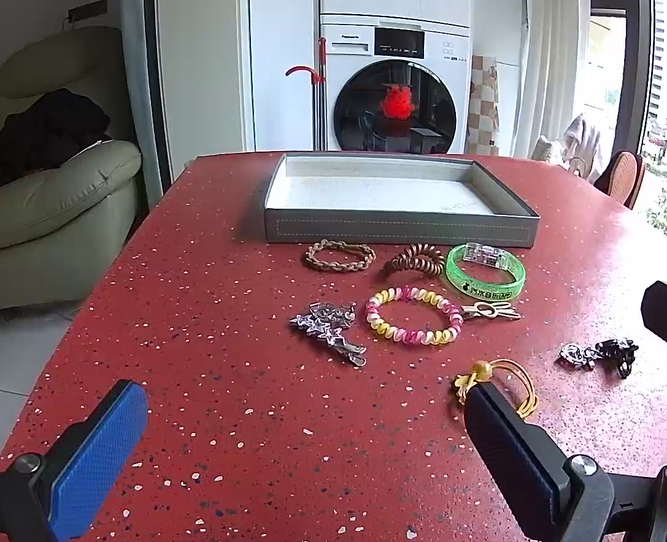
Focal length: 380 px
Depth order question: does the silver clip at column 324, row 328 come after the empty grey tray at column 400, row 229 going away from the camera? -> no
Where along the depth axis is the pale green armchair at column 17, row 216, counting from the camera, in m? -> 0.779 metres
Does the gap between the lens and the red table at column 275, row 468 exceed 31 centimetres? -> no
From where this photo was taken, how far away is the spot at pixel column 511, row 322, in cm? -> 27.4 centimetres
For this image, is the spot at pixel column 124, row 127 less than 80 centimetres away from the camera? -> no
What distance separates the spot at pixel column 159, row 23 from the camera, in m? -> 0.886 metres
